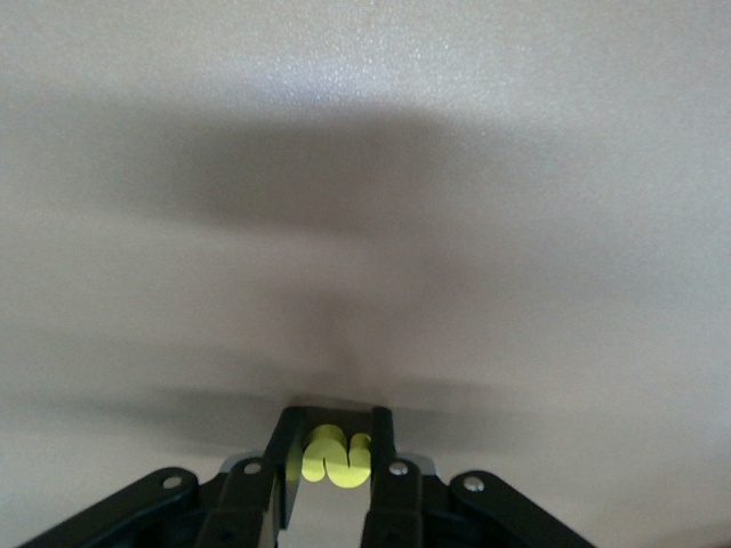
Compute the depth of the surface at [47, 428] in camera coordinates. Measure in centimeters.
around 15.8 cm
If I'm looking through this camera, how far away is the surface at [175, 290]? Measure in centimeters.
around 14.1 cm
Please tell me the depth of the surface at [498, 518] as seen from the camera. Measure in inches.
around 3.8 in
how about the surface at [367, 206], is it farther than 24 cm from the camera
no
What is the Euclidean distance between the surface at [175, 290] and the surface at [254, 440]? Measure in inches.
around 2.4 in
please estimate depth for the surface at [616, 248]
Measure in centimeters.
around 13.8 cm
